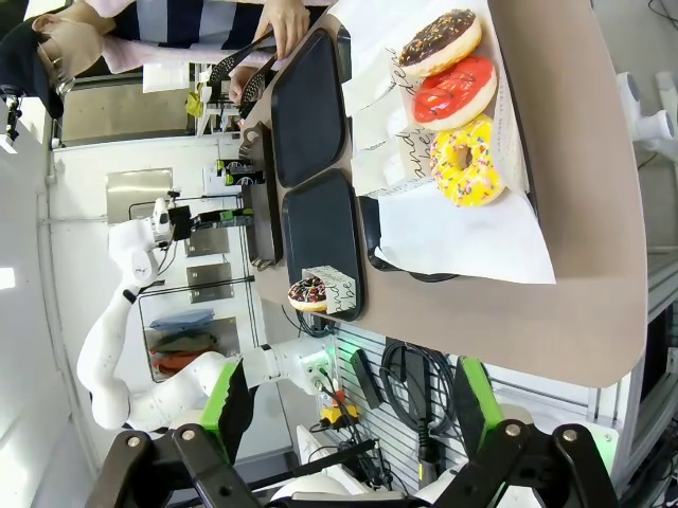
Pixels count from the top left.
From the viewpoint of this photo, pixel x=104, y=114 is 276.5 cm away.
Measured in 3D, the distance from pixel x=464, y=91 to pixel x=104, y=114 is 344.6 cm.
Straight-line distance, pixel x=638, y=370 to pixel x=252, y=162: 88.1 cm.
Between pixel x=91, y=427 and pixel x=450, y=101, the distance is 335.0 cm.
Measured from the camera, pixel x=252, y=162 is 91.0 cm away.
